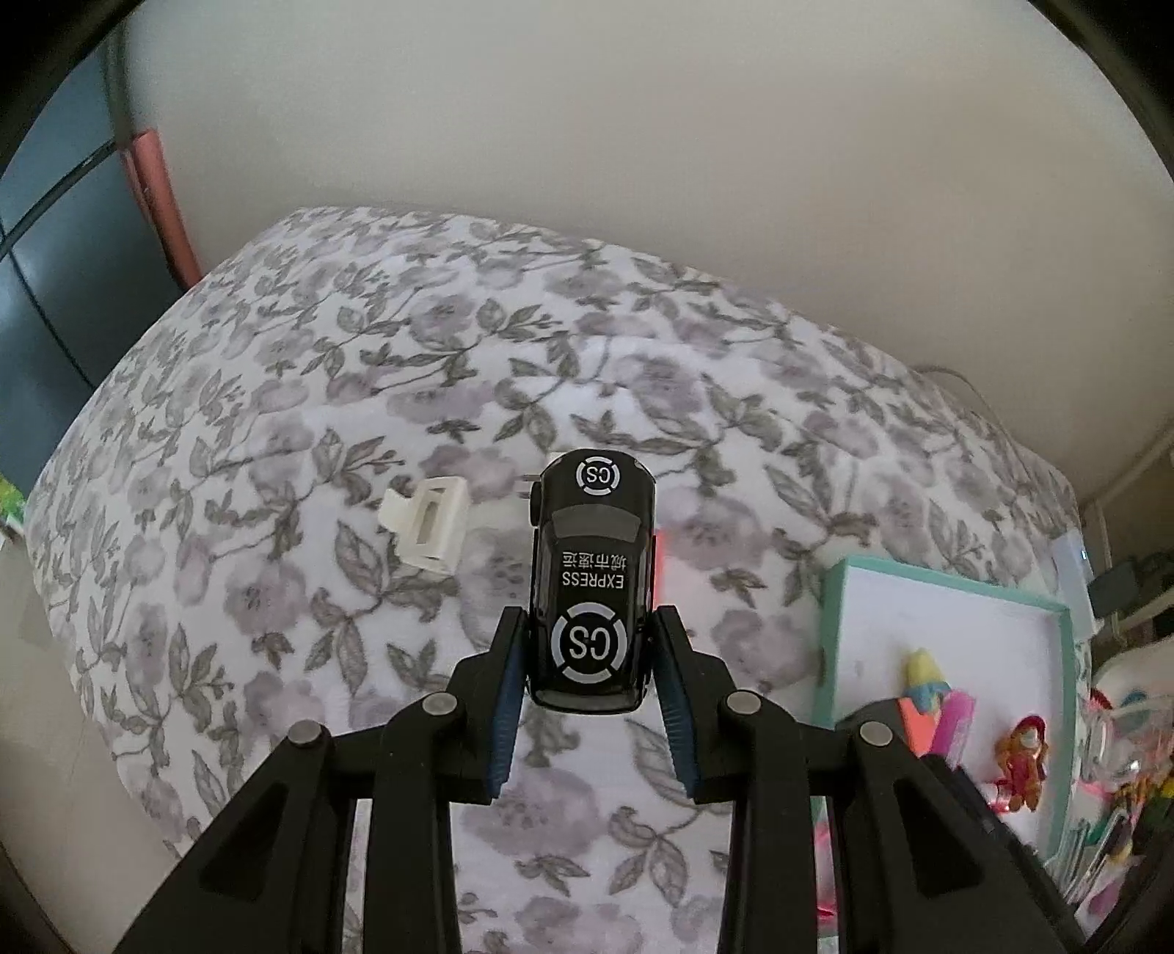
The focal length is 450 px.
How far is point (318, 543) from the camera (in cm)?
25.9
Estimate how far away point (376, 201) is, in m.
0.525
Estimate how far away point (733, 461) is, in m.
0.303
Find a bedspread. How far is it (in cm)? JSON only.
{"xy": [293, 411], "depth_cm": 30.3}
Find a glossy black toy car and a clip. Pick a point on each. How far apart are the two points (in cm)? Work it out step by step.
Glossy black toy car: pixel (593, 580), depth ≈ 10.4 cm
Clip: pixel (428, 528), depth ≈ 23.9 cm
Difference in the image plane ≈ 8.8 cm
Depth difference = 23.9 − 10.4 = 13.5 cm
Straight-line distance = √(difference in the image plane² + depth difference²) = √(8.8² + 13.5²) = 16.1 cm
